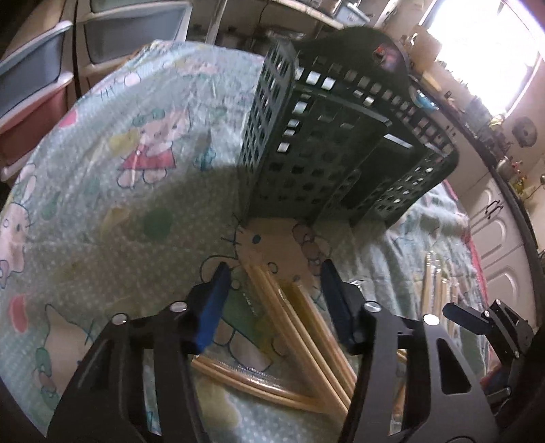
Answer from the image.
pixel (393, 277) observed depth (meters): 0.176
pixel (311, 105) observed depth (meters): 0.085
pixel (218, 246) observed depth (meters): 0.139
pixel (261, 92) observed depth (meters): 0.123
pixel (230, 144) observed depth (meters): 0.195
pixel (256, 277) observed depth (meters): 0.136
